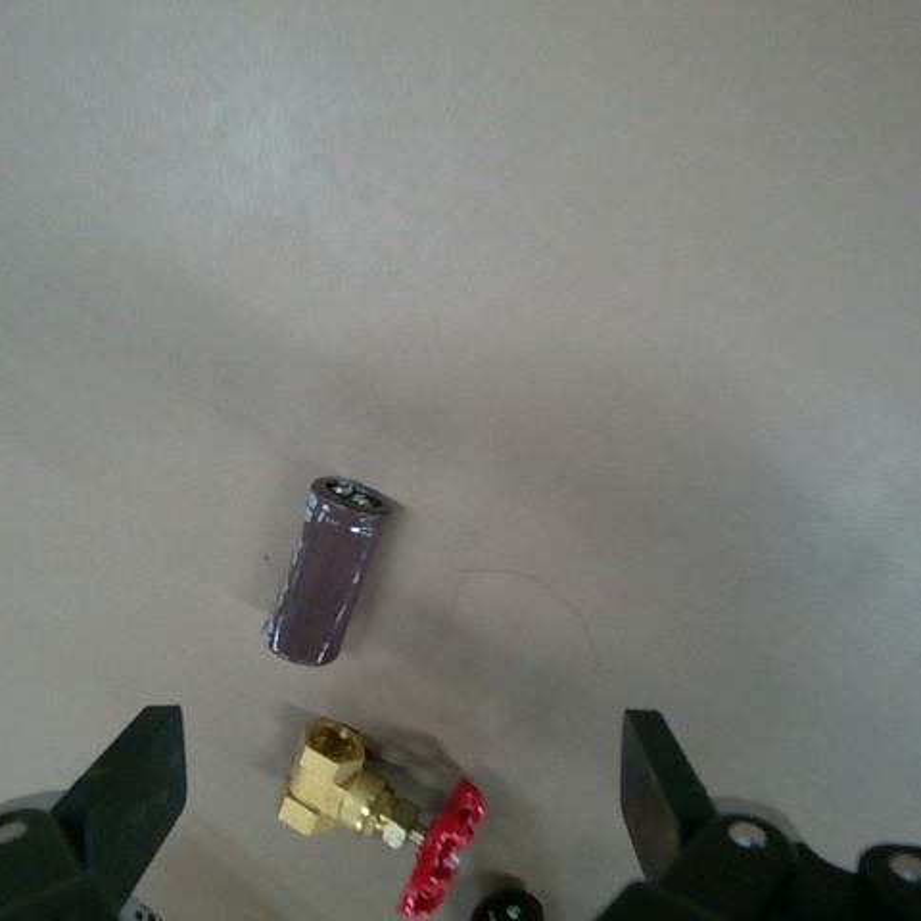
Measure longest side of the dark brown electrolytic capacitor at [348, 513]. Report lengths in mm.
Around 66 mm
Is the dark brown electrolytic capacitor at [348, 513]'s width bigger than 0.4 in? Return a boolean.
True
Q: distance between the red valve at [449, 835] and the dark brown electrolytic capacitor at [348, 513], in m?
Around 0.117 m
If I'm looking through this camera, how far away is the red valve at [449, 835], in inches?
Around 10.0 in
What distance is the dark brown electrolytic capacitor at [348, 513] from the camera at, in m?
Around 0.249 m
